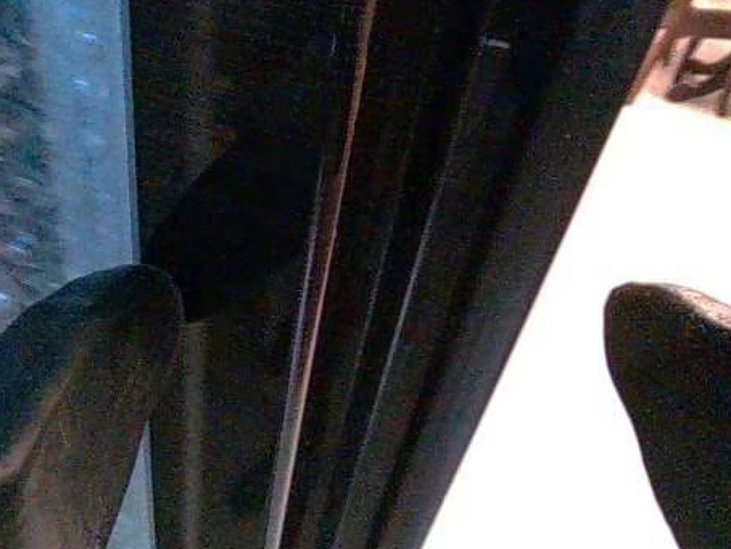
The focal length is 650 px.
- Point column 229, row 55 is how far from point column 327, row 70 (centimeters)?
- around 1.2cm
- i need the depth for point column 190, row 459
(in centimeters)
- around 12.6cm
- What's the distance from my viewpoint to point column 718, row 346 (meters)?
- around 0.078m
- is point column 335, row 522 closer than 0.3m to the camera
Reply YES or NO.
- YES
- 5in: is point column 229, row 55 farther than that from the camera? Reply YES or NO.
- NO
